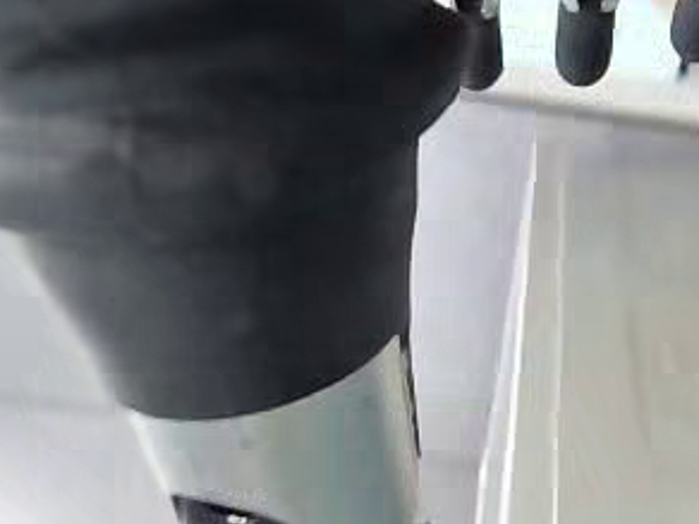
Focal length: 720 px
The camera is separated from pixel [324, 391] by 2.5 inches.
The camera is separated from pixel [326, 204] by 2.2 inches.
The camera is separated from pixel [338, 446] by 2.6 inches.
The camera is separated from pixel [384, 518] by 2.8 inches.
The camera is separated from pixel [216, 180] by 2.0 inches.
